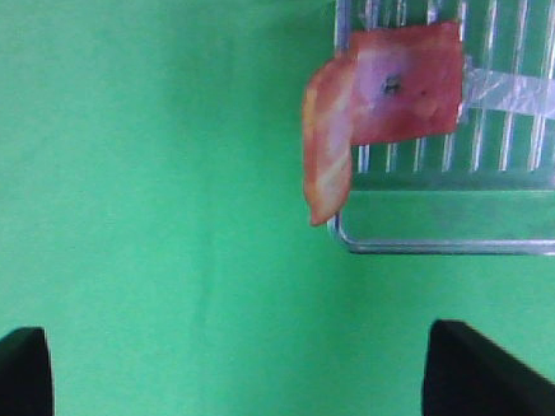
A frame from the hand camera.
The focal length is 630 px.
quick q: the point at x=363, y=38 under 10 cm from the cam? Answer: no
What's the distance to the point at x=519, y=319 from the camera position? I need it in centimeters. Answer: about 28.4 cm
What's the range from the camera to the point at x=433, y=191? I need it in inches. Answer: about 10.4 in
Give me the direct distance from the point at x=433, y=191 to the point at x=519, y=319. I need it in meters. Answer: about 0.073 m
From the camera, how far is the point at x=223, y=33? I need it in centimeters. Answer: about 24.2 cm
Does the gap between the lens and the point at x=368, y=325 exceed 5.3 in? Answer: yes
